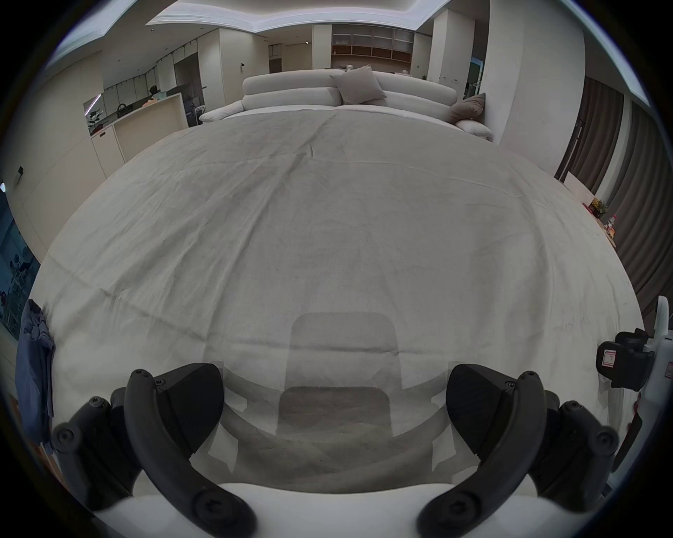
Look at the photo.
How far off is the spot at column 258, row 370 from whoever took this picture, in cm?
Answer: 7.7 cm
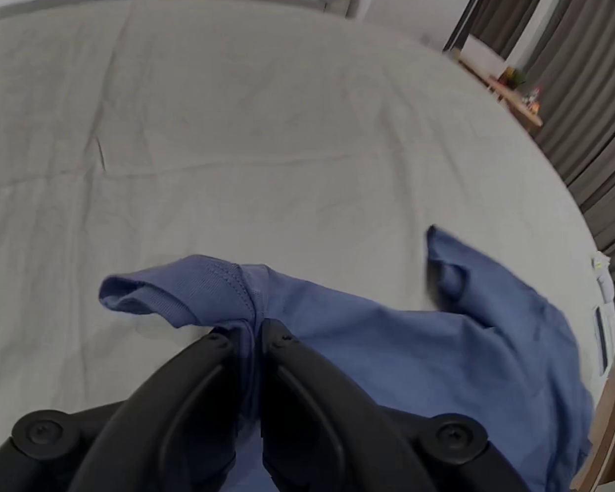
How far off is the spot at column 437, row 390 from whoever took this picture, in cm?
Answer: 16.8 cm
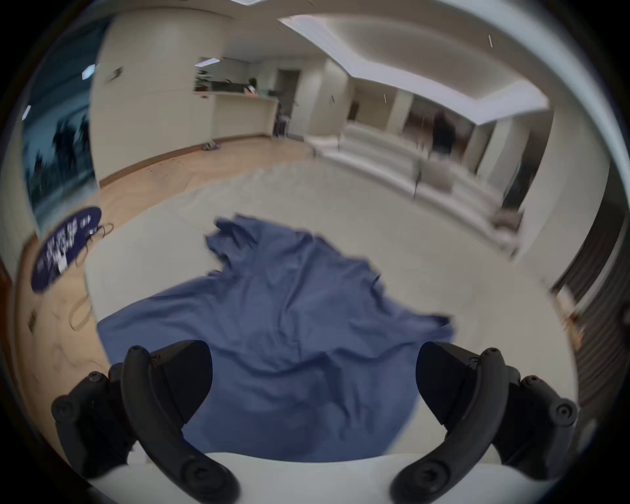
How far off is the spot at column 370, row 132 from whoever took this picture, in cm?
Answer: 201.1 cm
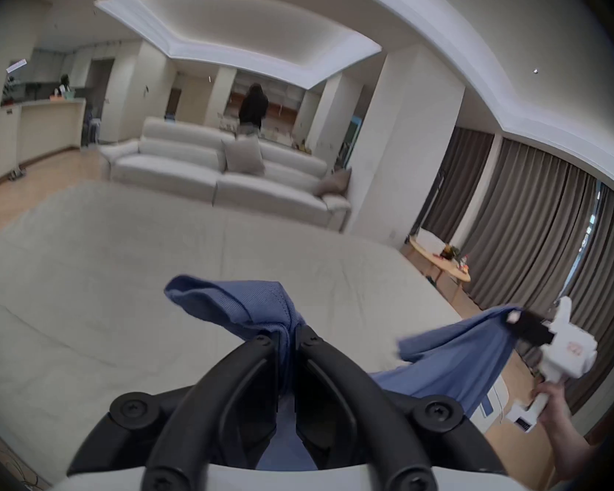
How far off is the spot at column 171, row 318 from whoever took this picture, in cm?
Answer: 37.2 cm
